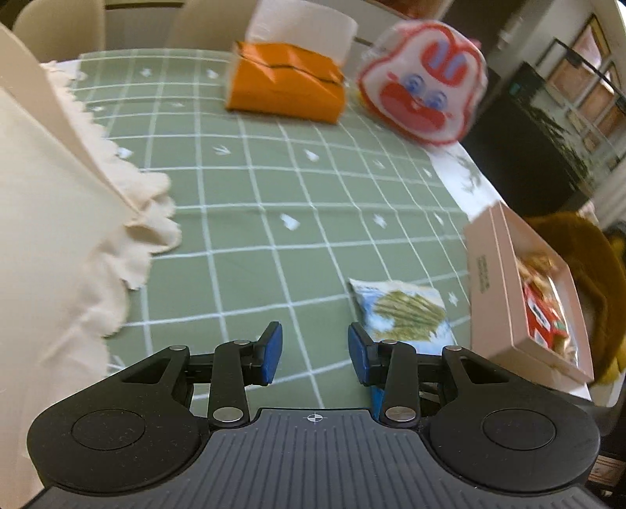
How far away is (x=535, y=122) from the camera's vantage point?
4.725 feet

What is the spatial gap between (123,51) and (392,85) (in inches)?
16.22

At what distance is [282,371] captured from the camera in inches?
7.11

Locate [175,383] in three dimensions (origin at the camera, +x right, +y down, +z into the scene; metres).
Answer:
(-0.039, 0.035, 0.070)

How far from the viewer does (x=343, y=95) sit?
0.346 metres

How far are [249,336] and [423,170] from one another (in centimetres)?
35.7

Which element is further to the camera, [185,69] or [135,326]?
[185,69]

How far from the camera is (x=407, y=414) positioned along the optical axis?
0.060 meters

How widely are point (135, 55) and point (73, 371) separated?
1.325 ft

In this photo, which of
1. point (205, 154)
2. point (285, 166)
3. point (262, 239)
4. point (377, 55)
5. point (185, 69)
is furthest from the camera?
point (377, 55)

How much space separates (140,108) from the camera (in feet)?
0.868

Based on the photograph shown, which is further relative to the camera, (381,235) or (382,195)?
(382,195)

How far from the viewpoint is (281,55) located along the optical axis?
0.943 feet

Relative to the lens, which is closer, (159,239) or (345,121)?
(159,239)

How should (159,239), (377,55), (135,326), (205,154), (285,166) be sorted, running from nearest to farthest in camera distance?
(135,326) → (159,239) → (205,154) → (285,166) → (377,55)

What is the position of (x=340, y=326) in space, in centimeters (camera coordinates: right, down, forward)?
(2.0, 5.0, 21.5)

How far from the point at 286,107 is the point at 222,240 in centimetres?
21.1

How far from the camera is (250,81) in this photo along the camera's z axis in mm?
285

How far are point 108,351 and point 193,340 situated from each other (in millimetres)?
58

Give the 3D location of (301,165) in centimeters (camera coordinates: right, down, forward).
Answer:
(-1.3, -10.1, 30.3)

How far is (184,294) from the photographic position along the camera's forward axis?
0.597 ft

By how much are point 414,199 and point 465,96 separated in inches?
9.10

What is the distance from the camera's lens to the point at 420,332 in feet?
0.716
